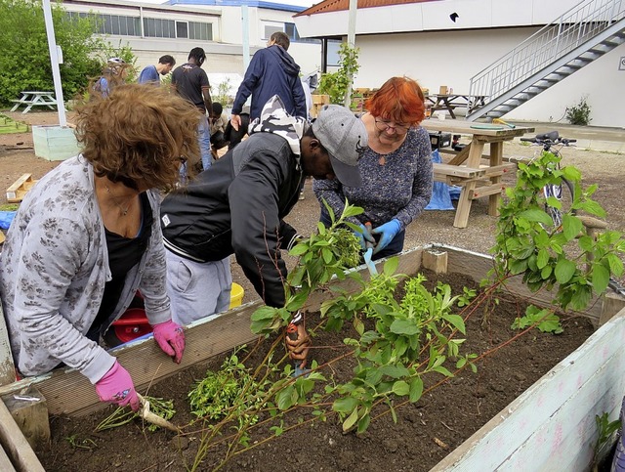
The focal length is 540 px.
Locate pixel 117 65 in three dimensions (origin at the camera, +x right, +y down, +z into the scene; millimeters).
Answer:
(-665, -580, 1830)

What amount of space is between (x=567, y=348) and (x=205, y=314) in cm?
162

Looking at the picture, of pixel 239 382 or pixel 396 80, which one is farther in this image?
pixel 396 80

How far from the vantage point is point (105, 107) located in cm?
133

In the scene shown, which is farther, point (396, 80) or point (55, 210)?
point (396, 80)

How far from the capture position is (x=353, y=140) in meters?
1.88

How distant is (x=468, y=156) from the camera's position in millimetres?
6918

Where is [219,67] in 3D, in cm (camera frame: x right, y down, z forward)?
(-543, -979, 3123)

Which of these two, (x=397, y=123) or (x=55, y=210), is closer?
(x=55, y=210)

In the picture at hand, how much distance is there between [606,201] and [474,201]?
1731 mm

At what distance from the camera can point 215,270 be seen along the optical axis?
2344 millimetres

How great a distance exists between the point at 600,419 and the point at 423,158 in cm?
146

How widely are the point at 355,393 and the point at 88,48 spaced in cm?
2568

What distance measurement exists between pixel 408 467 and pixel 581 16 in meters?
16.0

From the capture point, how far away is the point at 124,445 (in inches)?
64.0

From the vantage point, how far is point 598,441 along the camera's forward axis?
2156mm

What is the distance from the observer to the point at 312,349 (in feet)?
7.55

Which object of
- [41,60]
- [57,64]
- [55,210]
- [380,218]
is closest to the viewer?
[55,210]

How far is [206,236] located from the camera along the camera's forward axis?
2109 millimetres

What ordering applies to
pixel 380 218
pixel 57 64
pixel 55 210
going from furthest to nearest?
pixel 57 64, pixel 380 218, pixel 55 210

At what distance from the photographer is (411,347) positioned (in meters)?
1.33

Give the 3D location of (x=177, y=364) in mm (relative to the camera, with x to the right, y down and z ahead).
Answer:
(-498, 474, 1972)

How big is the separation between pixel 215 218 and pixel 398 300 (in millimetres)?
1099
